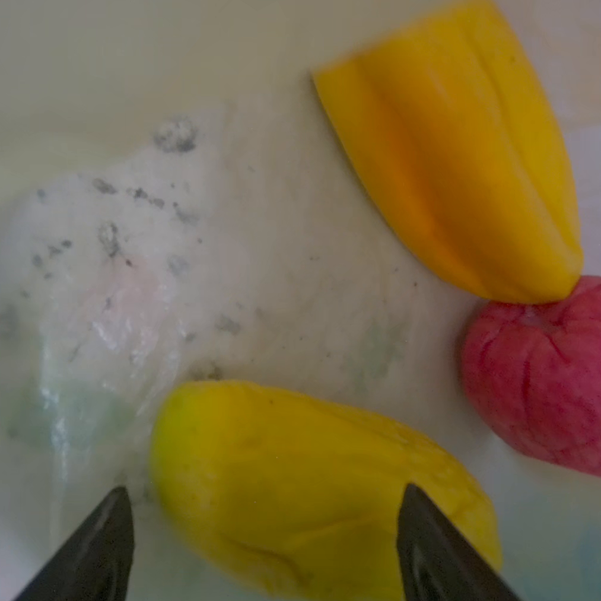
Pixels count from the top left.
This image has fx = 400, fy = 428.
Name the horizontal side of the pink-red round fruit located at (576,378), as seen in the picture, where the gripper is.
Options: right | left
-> left
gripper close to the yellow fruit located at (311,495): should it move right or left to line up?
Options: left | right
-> right
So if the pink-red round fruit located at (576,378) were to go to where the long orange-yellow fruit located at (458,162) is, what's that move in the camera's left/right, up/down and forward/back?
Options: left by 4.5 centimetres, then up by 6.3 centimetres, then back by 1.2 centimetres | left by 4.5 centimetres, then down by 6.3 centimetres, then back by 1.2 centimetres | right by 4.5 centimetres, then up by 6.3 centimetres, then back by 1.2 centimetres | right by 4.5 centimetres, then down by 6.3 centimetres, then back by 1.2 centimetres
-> left by 4.5 centimetres, then up by 6.3 centimetres, then back by 1.2 centimetres
